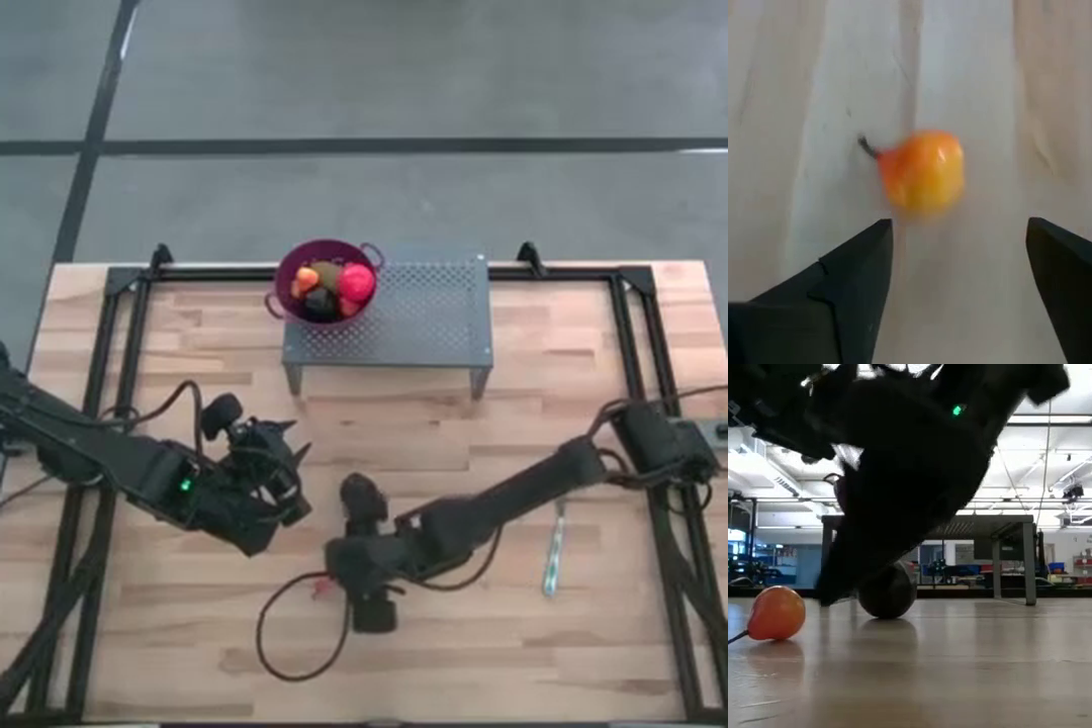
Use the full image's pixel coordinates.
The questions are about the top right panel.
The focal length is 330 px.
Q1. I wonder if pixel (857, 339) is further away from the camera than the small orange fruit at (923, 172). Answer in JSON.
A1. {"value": false}

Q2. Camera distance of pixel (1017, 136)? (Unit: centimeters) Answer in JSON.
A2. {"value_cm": 14.4}

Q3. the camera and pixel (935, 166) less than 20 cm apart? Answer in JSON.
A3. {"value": true}

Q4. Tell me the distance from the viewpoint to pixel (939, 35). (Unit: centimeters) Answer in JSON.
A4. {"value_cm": 16.1}

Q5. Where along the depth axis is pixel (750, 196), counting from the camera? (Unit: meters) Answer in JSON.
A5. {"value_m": 0.141}

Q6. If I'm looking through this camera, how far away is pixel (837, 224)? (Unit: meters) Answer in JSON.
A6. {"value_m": 0.136}

